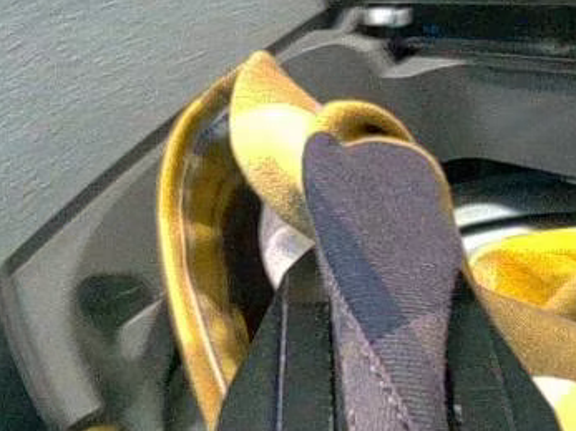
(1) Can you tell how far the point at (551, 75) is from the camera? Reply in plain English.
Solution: Relative to the camera, the point at (551, 75) sits at a depth of 38.1 centimetres.
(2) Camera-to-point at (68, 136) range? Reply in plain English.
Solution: The point at (68, 136) lies at roughly 50.5 centimetres from the camera.
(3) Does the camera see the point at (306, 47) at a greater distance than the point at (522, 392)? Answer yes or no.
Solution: yes
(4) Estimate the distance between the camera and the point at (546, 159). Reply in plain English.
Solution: Looking through the camera, the point at (546, 159) is about 41.8 centimetres away.
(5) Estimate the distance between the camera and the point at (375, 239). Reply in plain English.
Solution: Relative to the camera, the point at (375, 239) sits at a depth of 7.9 centimetres.
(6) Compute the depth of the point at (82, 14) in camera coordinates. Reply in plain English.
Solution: From where the picture was taken, the point at (82, 14) is about 48.9 centimetres away.
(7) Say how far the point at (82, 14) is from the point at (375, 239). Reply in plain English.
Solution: The Euclidean distance from the point at (82, 14) to the point at (375, 239) measures 46.6 centimetres.
